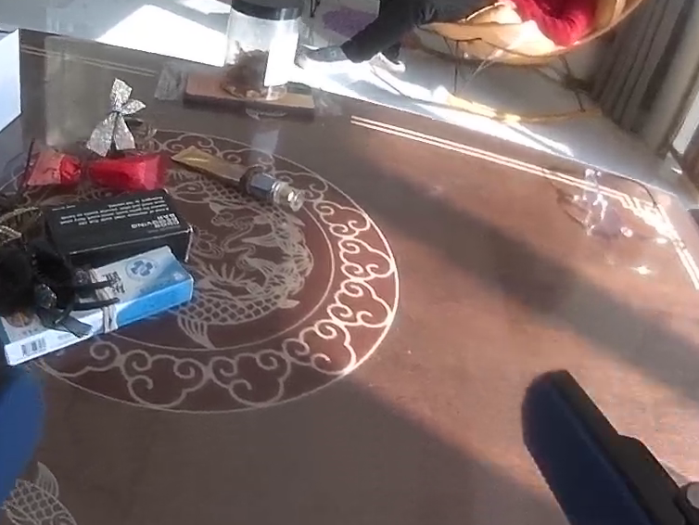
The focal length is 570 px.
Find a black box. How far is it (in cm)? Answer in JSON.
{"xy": [101, 229], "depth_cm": 40.8}
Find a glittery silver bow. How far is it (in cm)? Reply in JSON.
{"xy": [111, 134], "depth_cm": 50.6}
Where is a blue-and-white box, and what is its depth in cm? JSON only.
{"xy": [147, 284], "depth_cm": 38.8}
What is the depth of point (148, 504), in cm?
28.4
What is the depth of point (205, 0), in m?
2.59
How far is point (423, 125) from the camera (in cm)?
72.8
